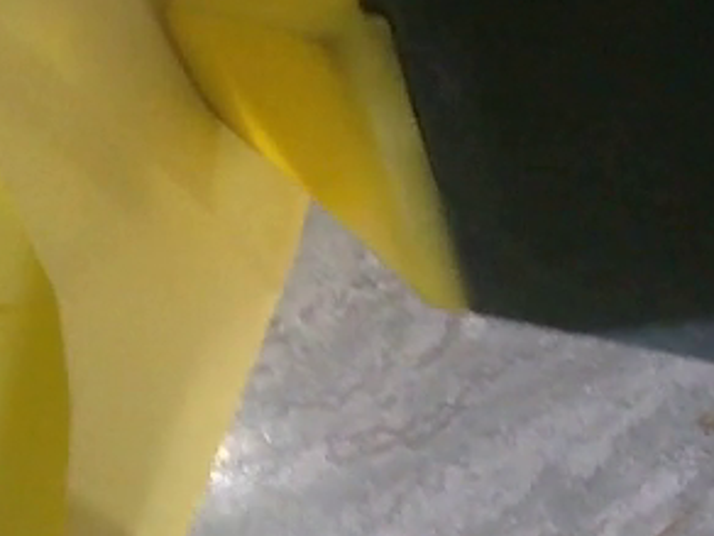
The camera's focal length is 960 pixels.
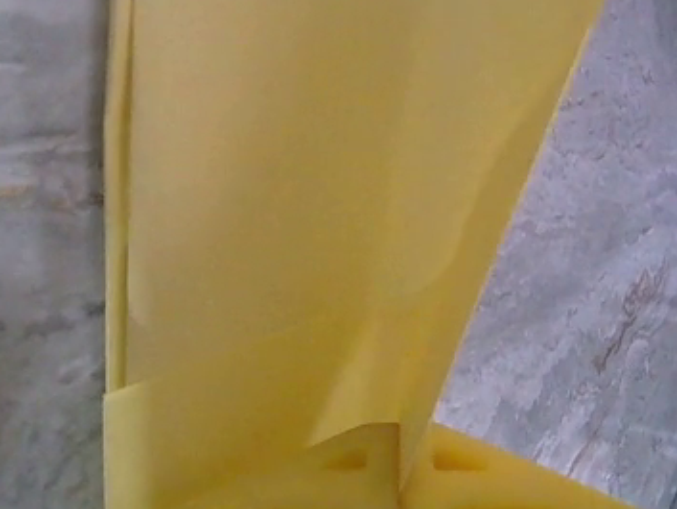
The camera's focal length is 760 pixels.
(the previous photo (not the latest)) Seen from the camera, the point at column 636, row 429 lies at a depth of 0.186 metres.
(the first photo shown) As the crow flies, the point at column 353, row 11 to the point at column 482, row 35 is 0.010 metres.
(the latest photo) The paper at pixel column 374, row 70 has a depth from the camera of 0.107 metres.
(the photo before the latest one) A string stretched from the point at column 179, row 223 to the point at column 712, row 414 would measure 0.149 metres.
